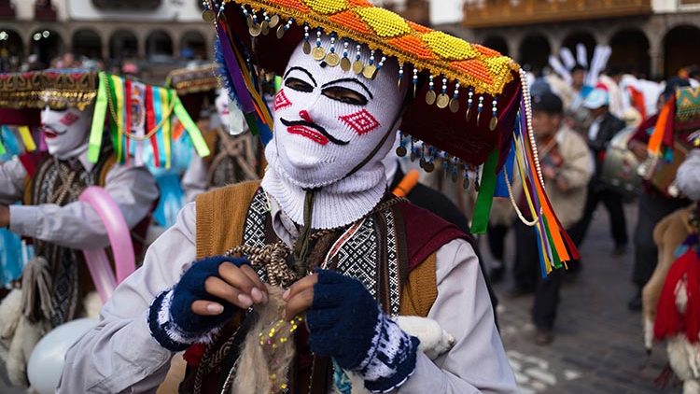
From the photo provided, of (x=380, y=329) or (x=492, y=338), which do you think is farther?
(x=492, y=338)

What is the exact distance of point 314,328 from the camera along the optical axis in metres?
1.34

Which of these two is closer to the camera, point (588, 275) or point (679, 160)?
point (679, 160)

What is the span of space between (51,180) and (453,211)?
2055 mm

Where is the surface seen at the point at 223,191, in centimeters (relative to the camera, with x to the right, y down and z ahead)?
(-33, -1, 179)

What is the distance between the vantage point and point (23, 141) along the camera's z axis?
3.78m

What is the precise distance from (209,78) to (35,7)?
35.0 metres

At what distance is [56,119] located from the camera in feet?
11.4

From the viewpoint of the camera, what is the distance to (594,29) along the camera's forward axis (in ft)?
90.7

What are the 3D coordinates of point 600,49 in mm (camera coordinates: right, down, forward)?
(4786, -2808, 13289)

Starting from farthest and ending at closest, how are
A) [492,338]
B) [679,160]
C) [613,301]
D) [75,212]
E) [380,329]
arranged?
[613,301] → [679,160] → [75,212] → [492,338] → [380,329]

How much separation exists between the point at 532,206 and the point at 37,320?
263cm

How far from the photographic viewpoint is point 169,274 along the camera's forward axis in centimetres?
172

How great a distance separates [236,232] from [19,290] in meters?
2.30

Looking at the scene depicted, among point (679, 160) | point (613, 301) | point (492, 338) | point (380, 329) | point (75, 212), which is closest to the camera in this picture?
point (380, 329)

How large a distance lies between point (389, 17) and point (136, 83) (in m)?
2.55

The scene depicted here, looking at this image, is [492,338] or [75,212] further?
[75,212]

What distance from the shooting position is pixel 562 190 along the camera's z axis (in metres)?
6.16

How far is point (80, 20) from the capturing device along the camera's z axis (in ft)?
123

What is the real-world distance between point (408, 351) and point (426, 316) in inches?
10.8

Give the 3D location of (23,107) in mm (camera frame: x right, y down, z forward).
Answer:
(-1716, -469, 3660)

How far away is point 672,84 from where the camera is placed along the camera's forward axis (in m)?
5.62

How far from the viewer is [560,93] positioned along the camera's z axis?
10.6m
